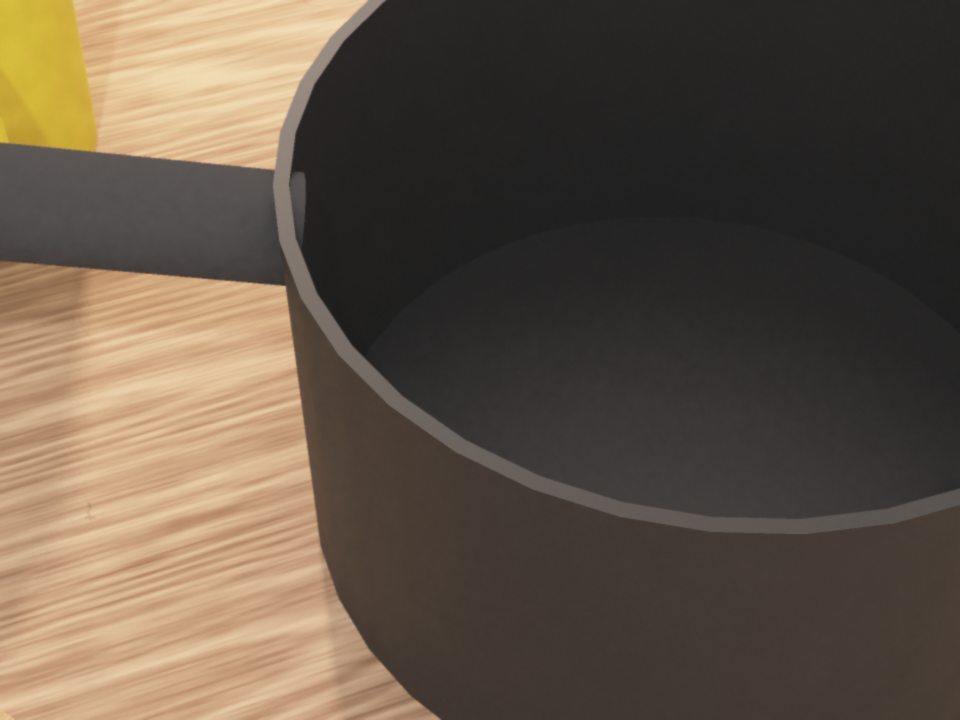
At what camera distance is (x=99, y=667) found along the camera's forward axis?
1.330 feet

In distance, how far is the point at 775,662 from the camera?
1.124ft

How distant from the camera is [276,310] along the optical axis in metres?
0.47

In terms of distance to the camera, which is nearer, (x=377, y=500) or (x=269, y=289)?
(x=377, y=500)

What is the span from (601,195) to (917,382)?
0.293 feet

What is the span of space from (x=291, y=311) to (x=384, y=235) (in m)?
0.08

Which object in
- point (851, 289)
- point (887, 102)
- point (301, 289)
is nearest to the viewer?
point (301, 289)

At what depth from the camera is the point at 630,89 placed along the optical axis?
45.8cm

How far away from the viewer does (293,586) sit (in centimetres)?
41.9

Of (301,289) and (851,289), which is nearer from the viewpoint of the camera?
(301,289)

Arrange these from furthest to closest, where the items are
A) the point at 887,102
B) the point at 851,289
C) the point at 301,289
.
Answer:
the point at 851,289
the point at 887,102
the point at 301,289

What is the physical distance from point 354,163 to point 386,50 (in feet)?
0.08

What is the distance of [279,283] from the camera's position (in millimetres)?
370

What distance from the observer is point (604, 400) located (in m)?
0.45

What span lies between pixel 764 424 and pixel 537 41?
0.330 feet

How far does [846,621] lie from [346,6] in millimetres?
276

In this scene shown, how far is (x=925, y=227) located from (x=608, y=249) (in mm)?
76

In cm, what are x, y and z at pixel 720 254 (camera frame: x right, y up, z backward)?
(5.9, 2.6, -48.0)

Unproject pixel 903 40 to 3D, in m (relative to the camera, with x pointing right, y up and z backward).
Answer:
(0.093, 0.070, -0.430)

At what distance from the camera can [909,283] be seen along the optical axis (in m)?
0.47

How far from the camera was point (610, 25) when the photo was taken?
0.44 meters

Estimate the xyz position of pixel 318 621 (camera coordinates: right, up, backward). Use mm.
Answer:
(-34, -55, -413)

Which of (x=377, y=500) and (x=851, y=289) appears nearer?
(x=377, y=500)
